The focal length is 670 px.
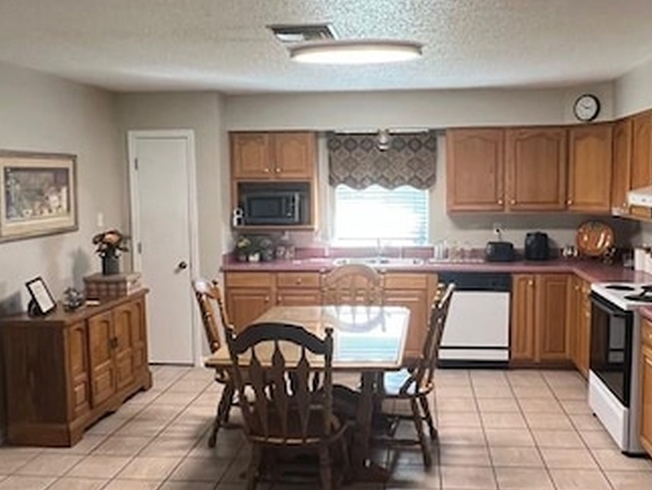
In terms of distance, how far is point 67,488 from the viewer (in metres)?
3.60

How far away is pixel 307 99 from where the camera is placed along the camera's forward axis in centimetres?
586

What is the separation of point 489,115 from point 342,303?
6.70 feet

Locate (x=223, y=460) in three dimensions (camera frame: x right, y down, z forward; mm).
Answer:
(-584, 1247, 3874)

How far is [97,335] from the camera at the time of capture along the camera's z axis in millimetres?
4498

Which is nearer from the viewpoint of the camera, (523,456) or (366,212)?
(523,456)

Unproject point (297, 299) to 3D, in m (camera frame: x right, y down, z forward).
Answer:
(-0.23, 0.46, 5.69)

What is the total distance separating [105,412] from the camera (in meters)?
4.67

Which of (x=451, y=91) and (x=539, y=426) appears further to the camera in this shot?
(x=451, y=91)

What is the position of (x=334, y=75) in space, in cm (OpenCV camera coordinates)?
(7, -121, 478)

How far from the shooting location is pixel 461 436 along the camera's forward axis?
4119 mm

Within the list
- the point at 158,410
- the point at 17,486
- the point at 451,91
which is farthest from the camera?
the point at 451,91

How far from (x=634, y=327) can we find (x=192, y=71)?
323 cm

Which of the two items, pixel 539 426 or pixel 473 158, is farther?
pixel 473 158

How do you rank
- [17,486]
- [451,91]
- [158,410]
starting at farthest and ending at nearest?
[451,91]
[158,410]
[17,486]

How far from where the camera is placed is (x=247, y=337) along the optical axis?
3019 mm

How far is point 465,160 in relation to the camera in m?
5.72

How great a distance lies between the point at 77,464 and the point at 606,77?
4.50 m

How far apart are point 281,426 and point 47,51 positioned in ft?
8.28

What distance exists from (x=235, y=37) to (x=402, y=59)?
0.96m

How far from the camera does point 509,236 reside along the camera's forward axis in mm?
5976

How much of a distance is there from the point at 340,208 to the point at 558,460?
322cm

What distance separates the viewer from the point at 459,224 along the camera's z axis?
6.05m
